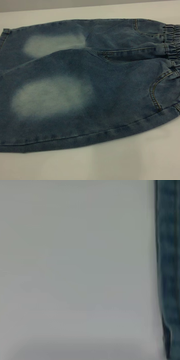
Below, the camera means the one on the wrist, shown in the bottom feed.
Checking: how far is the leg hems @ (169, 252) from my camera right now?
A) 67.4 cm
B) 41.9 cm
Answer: B
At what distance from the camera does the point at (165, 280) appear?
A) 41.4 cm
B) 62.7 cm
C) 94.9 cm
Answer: A
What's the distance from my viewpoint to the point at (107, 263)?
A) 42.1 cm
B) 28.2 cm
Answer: A
